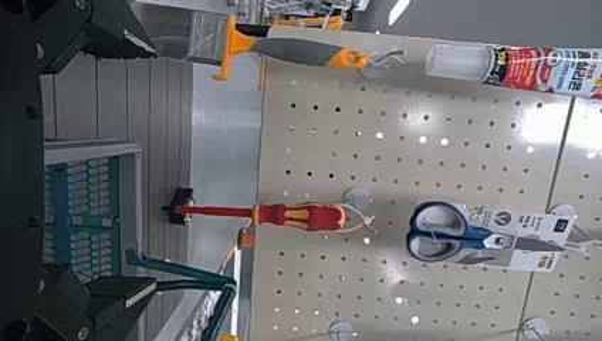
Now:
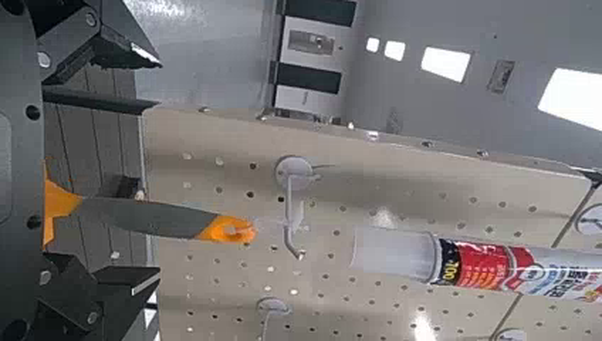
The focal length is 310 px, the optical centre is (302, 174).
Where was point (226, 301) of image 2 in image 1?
[317, 197]
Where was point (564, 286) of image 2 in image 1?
[579, 73]
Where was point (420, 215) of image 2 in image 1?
[465, 94]
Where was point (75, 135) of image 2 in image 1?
[156, 134]
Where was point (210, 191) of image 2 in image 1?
[312, 87]
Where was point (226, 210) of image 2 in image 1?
[322, 103]
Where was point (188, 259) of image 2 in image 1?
[289, 154]
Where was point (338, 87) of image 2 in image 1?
hidden
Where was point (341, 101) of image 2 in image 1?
hidden
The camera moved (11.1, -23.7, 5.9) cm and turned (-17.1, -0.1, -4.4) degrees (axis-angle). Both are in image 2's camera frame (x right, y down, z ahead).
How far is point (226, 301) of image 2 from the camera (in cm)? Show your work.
Same point in image 1: (317, 197)
Lens distortion: small
Without the rotation = (317, 197) rotated by (17.1, 0.1, 4.4) degrees = (320, 104)
Disparity in y = 104 - 301 = -197 px
Pixels from centre = 104 - 174 = -70 px
Depth = (focal length * move down - pixels from centre * move ahead) / disparity = (310 * (-23.7) - (-70) * 5.9) / (-197) = (-7347 - (-413)) / (-197) = -6934 / (-197) = 35.2 cm
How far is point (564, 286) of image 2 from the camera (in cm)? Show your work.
Same point in image 1: (579, 73)
Lens distortion: small
Without the rotation = (579, 73) rotated by (17.1, 0.1, 4.4) degrees = (633, -17)
Disparity in y = -17 - 286 = -303 px
Pixels from centre = -17 - 174 = -191 px
Depth = (focal length * move down - pixels from centre * move ahead) / disparity = (310 * (-23.7) - (-191) * 5.9) / (-303) = (-7347 - (-1126.9)) / (-303) = -6220.1 / (-303) = 20.5 cm
